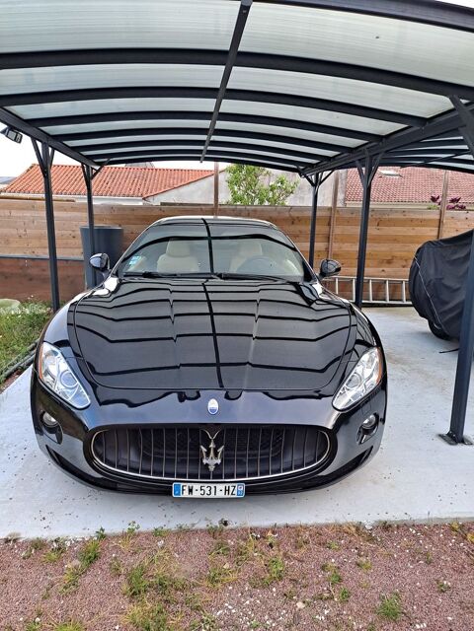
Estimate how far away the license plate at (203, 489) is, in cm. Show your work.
Opposite edges: (171, 490), (245, 490)
True span ≈ 28.6 cm
Span in pixels = 245 - 171 = 74 px
Focal length ≈ 460 px
Distance = focal length · true span / span in pixels = 460 · 28.6 / 74 = 177.8 cm
